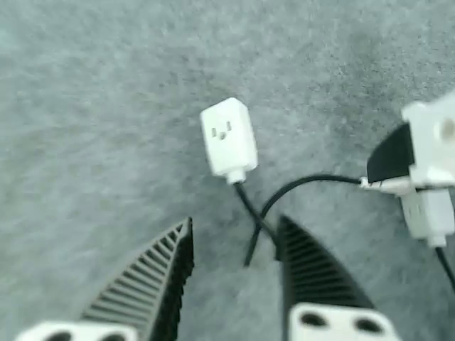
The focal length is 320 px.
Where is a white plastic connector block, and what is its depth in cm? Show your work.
Position in the image: (231, 149)
Edges: (221, 101), (237, 181)
Size in pixels = sqrt((237 - 221)**2 + (181 - 101)**2) = 82 px
Real size ~ 5.6 cm
Depth = focal length * real size / size in pixels = 320 * 5.6 / 82 = 21.9 cm
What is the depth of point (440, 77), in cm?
31.8
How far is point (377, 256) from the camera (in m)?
0.233
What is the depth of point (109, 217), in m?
0.200
